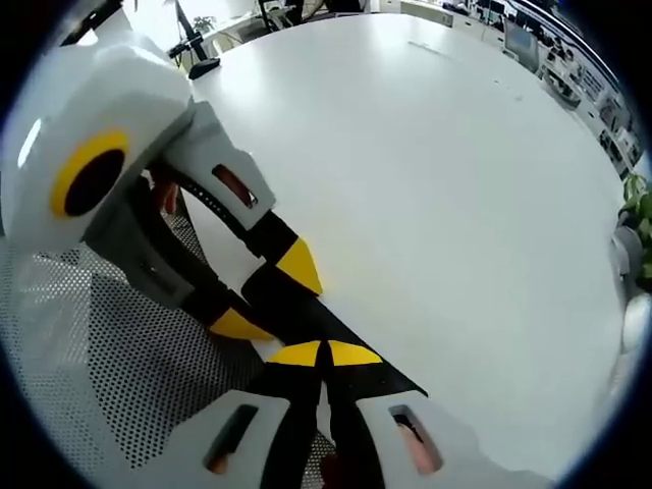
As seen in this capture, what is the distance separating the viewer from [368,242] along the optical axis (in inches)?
5.28

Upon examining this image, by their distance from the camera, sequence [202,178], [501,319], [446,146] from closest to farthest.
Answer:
[202,178]
[501,319]
[446,146]

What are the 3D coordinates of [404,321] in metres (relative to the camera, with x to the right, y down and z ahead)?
(0.047, 0.044, 0.114)

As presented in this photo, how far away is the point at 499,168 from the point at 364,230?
0.655 feet

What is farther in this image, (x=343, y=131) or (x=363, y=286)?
(x=343, y=131)

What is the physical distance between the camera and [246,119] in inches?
8.69

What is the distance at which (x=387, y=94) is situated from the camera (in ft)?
0.757

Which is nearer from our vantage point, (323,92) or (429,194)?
(429,194)

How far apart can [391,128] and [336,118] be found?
0.199 ft

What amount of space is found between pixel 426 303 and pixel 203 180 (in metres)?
0.129

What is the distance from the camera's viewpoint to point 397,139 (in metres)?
0.191

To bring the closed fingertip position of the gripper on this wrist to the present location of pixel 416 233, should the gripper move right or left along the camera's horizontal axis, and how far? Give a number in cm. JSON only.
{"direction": "right", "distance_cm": 5.1}

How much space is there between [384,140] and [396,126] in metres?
0.034

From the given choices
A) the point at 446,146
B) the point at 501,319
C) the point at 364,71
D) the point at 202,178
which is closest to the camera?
the point at 202,178

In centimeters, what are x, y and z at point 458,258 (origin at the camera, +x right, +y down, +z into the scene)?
(9.5, 0.9, 13.1)

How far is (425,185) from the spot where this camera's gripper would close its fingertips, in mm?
132

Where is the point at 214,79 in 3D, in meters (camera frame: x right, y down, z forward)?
(-0.245, -0.370, 0.327)

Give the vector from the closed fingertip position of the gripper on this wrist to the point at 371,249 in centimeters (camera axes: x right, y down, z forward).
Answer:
(1.8, -5.3, 0.5)

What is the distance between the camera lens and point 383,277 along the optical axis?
12.5 cm

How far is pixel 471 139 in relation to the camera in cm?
19.4

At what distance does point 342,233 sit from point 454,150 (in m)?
0.172

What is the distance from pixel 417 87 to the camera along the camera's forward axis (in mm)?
238

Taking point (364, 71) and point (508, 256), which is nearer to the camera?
point (508, 256)

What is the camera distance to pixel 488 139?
0.634ft

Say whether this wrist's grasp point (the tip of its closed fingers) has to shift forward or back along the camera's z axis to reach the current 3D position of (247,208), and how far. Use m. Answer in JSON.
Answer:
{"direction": "back", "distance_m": 0.053}

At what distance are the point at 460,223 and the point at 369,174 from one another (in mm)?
84

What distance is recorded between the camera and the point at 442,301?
11.7 centimetres
